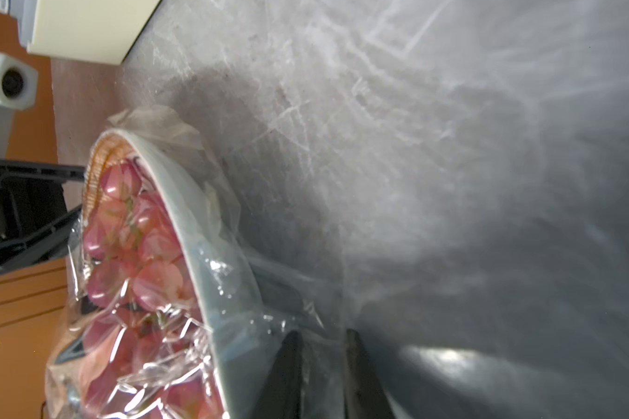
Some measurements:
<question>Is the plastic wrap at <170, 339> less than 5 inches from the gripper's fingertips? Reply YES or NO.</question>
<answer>YES</answer>
